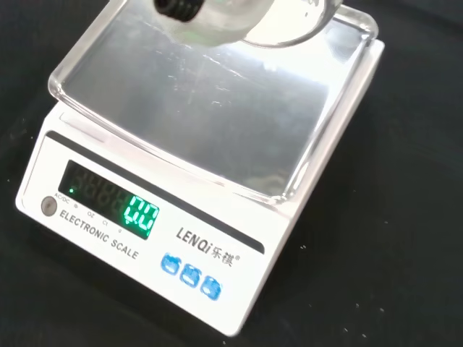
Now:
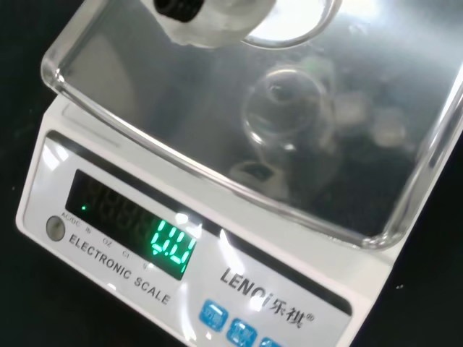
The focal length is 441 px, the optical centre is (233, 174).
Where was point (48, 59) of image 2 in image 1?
[53, 78]
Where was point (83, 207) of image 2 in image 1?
[71, 190]
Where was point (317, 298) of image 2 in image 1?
[242, 243]
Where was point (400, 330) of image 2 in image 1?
[303, 276]
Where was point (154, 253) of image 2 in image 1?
[126, 222]
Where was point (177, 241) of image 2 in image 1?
[144, 212]
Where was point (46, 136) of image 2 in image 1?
[46, 135]
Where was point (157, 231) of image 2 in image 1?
[129, 206]
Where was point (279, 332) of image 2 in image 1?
[217, 270]
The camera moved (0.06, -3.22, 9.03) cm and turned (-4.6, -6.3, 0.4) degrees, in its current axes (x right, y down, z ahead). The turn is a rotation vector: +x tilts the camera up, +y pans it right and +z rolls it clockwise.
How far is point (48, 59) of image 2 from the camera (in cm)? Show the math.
In image 1: (53, 78)
Lens distortion: small
Without the rotation = (53, 78) rotated by (4.6, 6.3, -0.4) degrees = (104, 46)
Disparity in x = 104 − 48 = 56 px
Pixels from centre = 104 − 233 = -129 px
Depth = (focal length × move right − pixels from centre × move ahead) ÷ disparity = (441 × 0.06 − (-129) × 9.03) ÷ 56 = (26.46 − (-1164.87)) ÷ 56 = 1191.33 ÷ 56 = 21.3 cm
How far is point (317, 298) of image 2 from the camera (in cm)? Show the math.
In image 1: (242, 243)
Lens distortion: small
Without the rotation = (242, 243) rotated by (4.6, 6.3, -0.4) degrees = (291, 207)
Disparity in y = 207 − 298 = -91 px
Pixels from centre = 207 − 174 = 33 px
Depth = (focal length × move down − pixels from centre × move ahead) ÷ disparity = (441 × (-3.22) − 33 × 9.03) ÷ (-91) = (-1420.02 − 297.99) ÷ (-91) = -1718.01 ÷ (-91) = 18.9 cm
